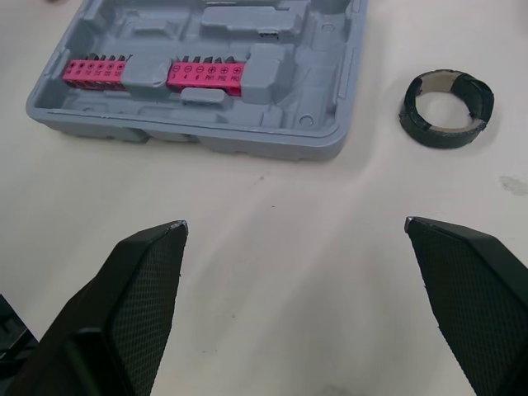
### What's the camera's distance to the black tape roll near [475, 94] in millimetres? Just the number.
174

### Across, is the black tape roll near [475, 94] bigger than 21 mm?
yes

